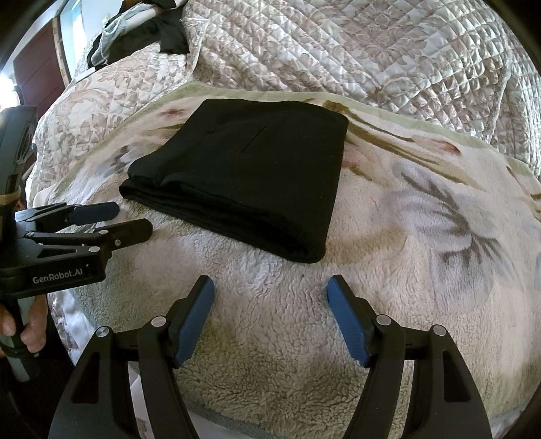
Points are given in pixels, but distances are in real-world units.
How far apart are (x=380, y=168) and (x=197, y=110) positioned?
23.3 cm

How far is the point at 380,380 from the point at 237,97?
479 millimetres

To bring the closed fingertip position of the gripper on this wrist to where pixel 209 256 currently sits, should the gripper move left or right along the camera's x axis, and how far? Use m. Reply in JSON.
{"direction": "left", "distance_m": 0.041}

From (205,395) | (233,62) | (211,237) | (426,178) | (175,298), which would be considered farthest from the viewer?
(233,62)

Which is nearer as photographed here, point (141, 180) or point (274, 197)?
point (274, 197)

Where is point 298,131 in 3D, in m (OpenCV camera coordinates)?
(0.026, -0.088, 0.176)

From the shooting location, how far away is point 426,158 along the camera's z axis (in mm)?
204

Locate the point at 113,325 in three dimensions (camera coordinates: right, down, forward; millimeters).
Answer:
(-106, 67, 99)

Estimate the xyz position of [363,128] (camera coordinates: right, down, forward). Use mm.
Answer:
(138, -144, 257)

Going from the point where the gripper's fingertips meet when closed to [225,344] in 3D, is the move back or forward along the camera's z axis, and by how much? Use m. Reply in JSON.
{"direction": "back", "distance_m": 0.033}

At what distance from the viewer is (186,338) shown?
69mm

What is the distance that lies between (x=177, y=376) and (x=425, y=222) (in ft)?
0.677

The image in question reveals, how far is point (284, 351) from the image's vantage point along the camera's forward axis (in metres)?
0.093

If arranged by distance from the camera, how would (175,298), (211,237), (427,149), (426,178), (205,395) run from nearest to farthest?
(205,395)
(175,298)
(211,237)
(426,178)
(427,149)

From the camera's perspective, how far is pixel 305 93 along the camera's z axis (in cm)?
35.7

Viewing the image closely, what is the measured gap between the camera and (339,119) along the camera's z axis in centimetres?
20.6

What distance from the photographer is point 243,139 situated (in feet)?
0.559

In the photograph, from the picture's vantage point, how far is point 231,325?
0.104m

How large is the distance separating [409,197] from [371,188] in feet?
0.128

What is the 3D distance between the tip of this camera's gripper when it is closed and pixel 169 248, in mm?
77

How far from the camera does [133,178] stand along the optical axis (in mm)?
159

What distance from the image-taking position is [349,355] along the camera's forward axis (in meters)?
0.087

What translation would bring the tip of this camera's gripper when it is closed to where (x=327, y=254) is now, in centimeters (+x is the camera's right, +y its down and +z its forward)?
(3.6, -1.8, 0.0)

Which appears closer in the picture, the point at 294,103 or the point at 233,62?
the point at 294,103

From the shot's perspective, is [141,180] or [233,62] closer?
[141,180]

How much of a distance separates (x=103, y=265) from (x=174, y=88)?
518 millimetres

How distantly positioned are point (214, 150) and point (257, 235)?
8.7 centimetres
